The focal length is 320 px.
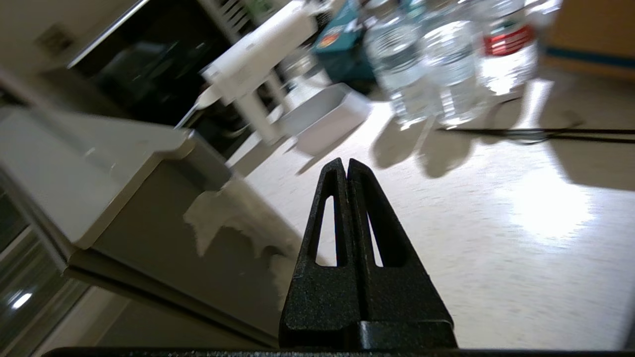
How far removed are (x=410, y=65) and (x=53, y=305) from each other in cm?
82.5

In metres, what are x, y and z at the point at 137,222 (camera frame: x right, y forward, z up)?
(-0.071, 0.124, -0.017)

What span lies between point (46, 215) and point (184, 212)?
62 millimetres

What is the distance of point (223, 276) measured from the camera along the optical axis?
0.534 ft

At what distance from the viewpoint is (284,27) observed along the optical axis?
0.578 meters

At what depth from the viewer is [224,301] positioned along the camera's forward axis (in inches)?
6.52

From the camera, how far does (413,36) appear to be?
16.98 inches

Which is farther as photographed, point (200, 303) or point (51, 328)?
point (51, 328)

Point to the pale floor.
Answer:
[495,248]

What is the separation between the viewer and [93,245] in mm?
113

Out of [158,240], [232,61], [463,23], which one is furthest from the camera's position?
[232,61]

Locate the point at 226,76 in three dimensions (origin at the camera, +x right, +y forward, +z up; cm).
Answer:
(-16.8, 57.5, 18.7)

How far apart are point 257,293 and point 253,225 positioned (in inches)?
1.94

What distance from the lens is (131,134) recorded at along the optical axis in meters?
0.151

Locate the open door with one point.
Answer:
[98,163]

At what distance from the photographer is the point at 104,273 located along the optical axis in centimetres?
12.4

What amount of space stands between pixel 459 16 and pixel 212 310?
0.433m

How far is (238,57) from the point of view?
57.5cm

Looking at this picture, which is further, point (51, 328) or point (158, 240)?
point (51, 328)
